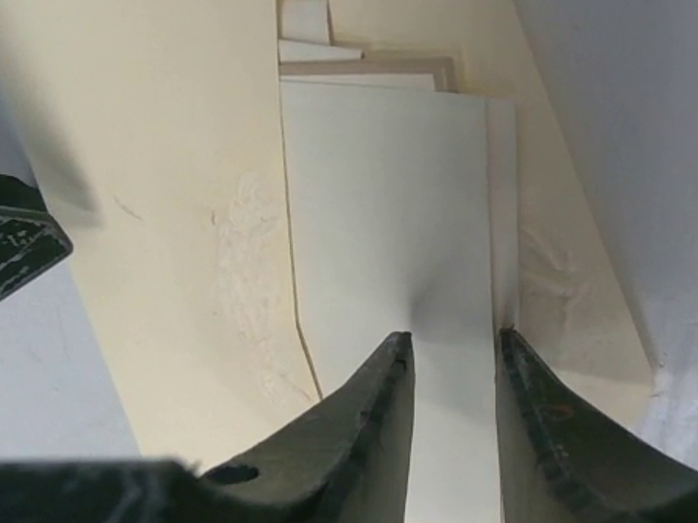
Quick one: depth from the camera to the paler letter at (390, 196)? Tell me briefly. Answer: Looks like 145 mm.
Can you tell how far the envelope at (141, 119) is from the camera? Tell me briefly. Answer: Around 171 mm.
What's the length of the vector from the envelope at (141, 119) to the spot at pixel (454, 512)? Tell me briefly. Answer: About 131 mm apart.
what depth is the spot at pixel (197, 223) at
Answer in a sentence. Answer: It's 179 mm away.
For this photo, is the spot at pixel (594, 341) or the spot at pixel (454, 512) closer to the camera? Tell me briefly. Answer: Looks like the spot at pixel (594, 341).
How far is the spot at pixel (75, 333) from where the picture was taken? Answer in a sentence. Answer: The spot at pixel (75, 333) sits about 233 mm away.
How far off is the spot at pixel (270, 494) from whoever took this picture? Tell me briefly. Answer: Roughly 68 mm.
